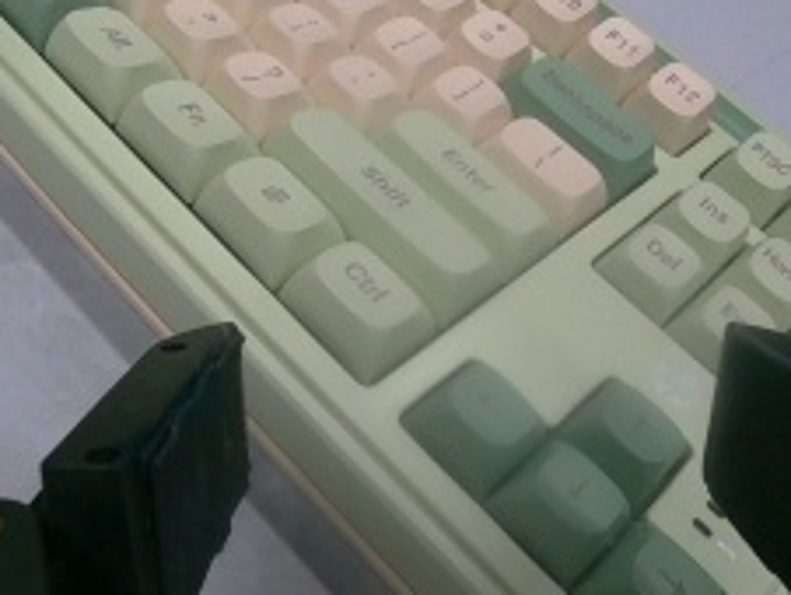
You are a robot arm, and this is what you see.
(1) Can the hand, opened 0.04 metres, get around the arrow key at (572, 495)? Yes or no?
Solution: yes
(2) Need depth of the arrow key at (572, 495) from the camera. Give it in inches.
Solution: 4.6 inches
